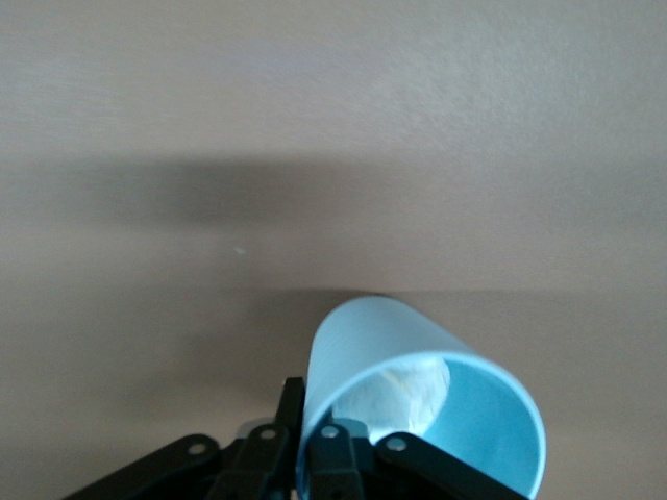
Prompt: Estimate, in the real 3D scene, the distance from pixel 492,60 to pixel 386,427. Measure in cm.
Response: About 16.4cm.

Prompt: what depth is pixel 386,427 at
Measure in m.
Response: About 0.184m.

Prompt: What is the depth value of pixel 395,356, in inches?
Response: About 5.1in.

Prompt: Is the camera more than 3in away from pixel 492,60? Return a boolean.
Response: True

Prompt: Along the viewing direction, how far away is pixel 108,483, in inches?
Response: About 3.7in.

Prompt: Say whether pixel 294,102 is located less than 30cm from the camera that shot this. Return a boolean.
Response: True

